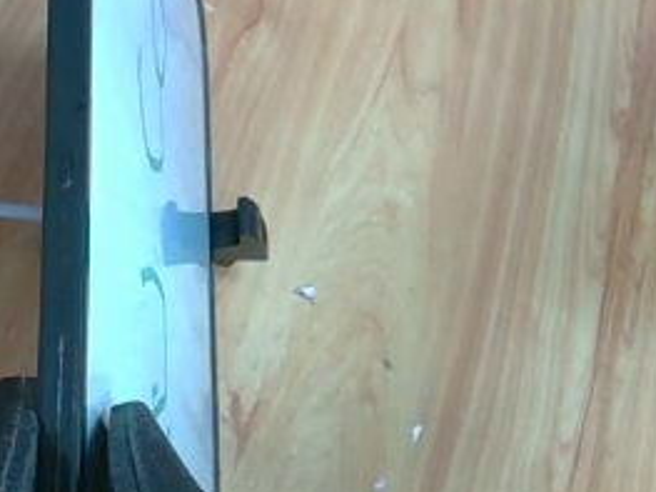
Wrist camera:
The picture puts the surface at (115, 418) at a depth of 12.6 cm.
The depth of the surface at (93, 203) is 13.5 cm.
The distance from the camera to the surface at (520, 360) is 44.0 cm.
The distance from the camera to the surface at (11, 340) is 32.8 cm.
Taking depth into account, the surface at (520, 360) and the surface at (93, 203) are 32.5 cm apart.
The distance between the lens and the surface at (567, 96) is 50.7 cm.
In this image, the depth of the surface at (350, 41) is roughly 45.0 cm.
